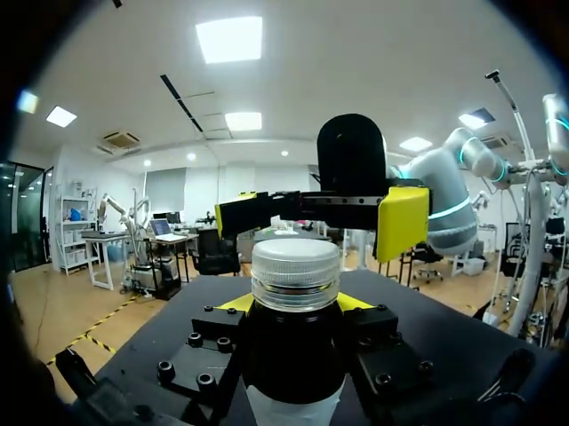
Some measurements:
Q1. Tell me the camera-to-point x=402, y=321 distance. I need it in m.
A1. 0.31

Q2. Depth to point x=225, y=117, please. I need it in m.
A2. 2.26

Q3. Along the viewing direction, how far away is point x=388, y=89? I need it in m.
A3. 1.60

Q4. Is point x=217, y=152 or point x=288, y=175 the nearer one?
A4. point x=217, y=152

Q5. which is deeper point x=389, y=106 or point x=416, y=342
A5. point x=389, y=106

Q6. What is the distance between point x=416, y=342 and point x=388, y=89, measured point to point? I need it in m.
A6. 2.41

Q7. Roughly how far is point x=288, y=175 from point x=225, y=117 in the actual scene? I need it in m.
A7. 2.28

